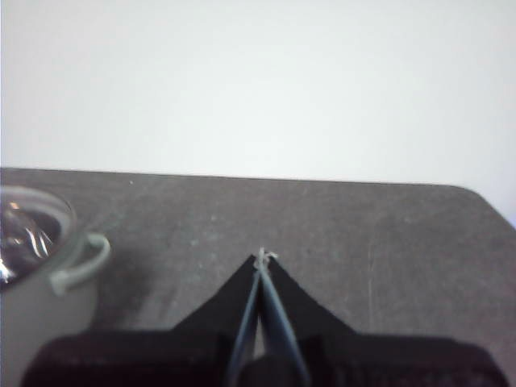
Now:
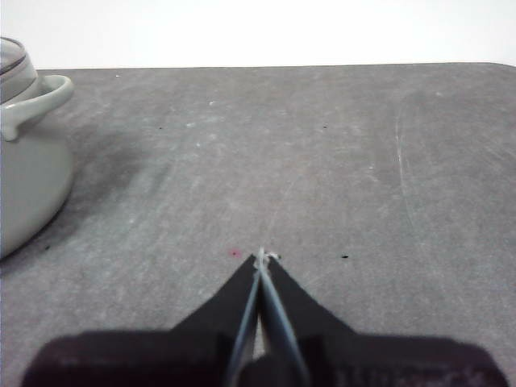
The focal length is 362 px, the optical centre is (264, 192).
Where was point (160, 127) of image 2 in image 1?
[168, 244]
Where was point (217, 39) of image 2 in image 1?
[220, 155]
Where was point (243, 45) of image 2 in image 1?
[243, 161]
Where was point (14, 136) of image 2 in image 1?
[64, 295]
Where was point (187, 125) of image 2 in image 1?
[192, 243]
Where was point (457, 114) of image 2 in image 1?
[421, 243]
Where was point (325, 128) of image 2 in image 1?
[309, 253]
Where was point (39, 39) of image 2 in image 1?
[65, 146]
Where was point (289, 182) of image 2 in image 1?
hidden
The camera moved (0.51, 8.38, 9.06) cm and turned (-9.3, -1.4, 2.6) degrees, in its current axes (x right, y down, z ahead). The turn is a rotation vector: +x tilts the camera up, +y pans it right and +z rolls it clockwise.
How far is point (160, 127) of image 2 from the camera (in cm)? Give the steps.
In image 1: (168, 244)
Lens distortion: small
With the camera's turn undone = (168, 244) rotated by (9.3, 1.4, -2.6) degrees = (179, 189)
Shift in y = 189 - 127 = 62 px
Pixels from centre = 189 - 192 = -3 px
Depth = (focal length * move down - pixels from centre * move ahead) / shift = (362 * 8.38 - (-3) * 9.06) / 62 = (3033.56 - (-27.18)) / 62 = 3060.74 / 62 = 49.4 cm
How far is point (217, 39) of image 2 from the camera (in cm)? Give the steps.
In image 1: (220, 155)
Lens distortion: small
With the camera's turn undone = (220, 155) rotated by (9.3, 1.4, -2.6) degrees = (225, 96)
Shift in y = 96 - 39 = 57 px
Pixels from centre = 96 - 192 = -96 px
Depth = (focal length * move down - pixels from centre * move ahead) / shift = (362 * 8.38 - (-96) * 9.06) / 57 = (3033.56 - (-869.76)) / 57 = 3903.32 / 57 = 68.5 cm
